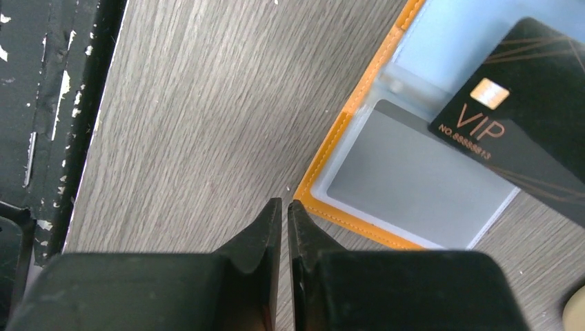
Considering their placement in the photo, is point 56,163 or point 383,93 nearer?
point 383,93

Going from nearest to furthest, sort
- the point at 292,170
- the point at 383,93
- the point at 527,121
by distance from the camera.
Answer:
the point at 527,121
the point at 383,93
the point at 292,170

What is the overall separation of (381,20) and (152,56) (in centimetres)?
10.6

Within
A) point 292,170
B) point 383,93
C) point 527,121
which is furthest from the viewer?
point 292,170

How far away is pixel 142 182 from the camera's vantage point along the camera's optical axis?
6.70 inches

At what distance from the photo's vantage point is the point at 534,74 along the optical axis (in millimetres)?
107

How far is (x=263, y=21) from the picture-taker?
0.431 feet

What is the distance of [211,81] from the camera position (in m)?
0.144

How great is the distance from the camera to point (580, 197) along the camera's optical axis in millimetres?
114

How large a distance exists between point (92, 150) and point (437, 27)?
18.2 cm

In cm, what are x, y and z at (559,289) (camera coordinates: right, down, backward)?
(17.9, 8.0, -19.6)

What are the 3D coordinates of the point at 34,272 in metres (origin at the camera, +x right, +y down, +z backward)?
(-0.177, 0.071, -0.205)

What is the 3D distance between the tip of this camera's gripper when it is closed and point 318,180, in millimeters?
24

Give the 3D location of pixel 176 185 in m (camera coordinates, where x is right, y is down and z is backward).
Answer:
(-0.064, 0.009, -0.170)

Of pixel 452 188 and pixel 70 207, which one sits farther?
pixel 70 207

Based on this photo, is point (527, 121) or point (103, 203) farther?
point (103, 203)

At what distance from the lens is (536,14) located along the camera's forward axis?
12.1 centimetres

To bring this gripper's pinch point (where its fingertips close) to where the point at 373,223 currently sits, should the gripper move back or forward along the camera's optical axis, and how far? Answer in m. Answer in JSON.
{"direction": "forward", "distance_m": 0.020}

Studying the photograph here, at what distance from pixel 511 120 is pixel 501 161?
1.8cm

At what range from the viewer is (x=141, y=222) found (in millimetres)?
183

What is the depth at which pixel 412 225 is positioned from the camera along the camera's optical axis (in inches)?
6.59

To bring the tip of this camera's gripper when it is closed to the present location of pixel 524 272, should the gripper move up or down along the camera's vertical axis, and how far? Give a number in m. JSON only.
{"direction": "down", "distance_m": 0.049}

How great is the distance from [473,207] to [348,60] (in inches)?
4.12

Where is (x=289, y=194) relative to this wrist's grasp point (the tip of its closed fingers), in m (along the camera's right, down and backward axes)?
(0.003, -0.003, -0.021)

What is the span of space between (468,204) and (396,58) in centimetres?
8.8

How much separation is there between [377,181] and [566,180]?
0.074 meters

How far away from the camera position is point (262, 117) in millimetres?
151
